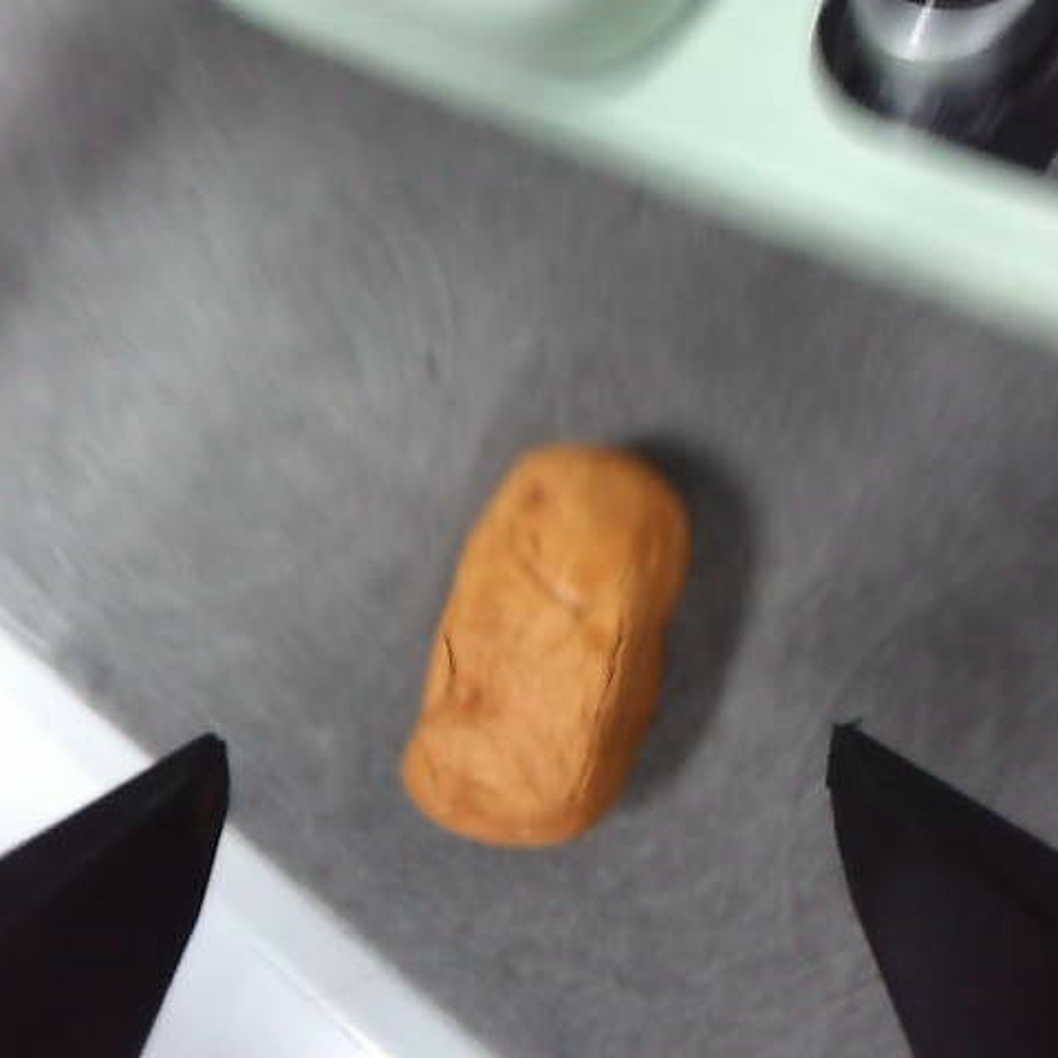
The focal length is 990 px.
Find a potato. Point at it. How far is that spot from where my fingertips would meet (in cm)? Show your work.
Where the fingertips would meet: at (534, 764), depth ≈ 12.3 cm
Potato: at (549, 638), depth ≈ 20.6 cm
Forward = object depth - fingertip depth = 20.6 - 12.3 = 8.3 cm
Right of the fingertips ≈ 0.4 cm
Down from the fingertips ≈ -0.6 cm
Straight-line distance = √(forward² + right² + down²) = √(8.3² + 0.4² + (-0.6)²) = 8.3 cm
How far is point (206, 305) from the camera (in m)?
0.309
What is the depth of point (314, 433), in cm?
28.8
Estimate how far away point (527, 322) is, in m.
0.268
